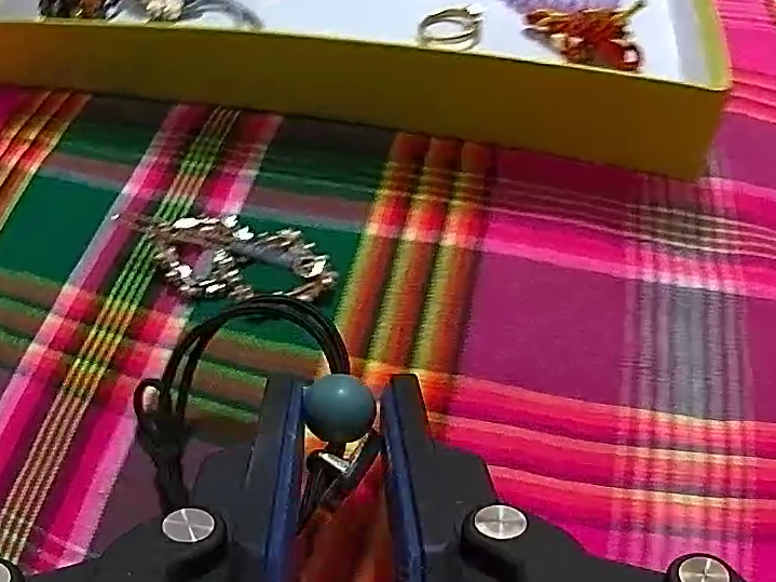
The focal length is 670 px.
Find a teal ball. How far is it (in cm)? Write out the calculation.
Location: (337, 403)
Opposite edges: (337, 375), (343, 443)
Span in pixels = √((343 − 337)² + (443 − 375)²) = 68 px
True span ≈ 1.2 cm
Depth = focal length × true span / span in pixels = 670 × 1.2 / 68 = 11.8 cm
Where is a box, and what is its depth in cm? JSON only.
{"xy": [337, 52], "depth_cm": 17.8}
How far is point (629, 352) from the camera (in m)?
0.143
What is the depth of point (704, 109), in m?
0.153
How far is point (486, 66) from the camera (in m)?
0.167
